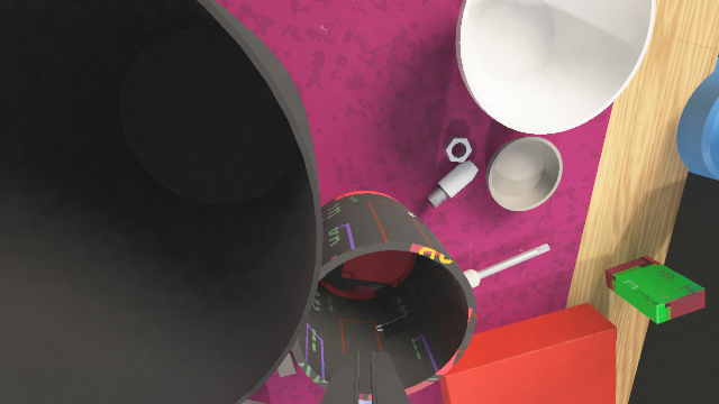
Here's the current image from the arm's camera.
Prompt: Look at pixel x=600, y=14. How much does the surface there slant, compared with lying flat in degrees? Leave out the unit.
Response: 59

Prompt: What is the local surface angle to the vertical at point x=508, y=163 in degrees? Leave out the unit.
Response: 90

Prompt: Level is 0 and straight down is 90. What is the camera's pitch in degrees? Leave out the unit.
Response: 69

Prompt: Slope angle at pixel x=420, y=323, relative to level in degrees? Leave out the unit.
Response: 88

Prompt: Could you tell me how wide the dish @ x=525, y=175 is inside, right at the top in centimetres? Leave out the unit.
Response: 4.8

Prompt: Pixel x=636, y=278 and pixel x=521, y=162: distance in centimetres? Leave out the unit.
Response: 14.0

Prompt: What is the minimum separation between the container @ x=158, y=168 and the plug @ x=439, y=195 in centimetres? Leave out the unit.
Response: 9.3

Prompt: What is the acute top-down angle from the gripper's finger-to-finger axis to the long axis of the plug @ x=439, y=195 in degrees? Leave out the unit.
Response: 42

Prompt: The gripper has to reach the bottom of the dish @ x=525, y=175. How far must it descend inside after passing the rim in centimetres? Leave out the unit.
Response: 1.3

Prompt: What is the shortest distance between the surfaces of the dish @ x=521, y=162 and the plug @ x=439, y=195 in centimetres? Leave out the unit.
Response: 0.6

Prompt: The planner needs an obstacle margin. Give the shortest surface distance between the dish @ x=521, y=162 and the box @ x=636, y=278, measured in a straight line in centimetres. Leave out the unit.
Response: 10.6

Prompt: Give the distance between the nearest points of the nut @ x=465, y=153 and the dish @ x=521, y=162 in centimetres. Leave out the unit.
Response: 1.5

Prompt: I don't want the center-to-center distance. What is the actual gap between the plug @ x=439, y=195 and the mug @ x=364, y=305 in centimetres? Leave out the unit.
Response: 1.3

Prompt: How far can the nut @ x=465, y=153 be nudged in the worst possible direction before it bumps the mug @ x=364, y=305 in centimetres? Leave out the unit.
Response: 4.3

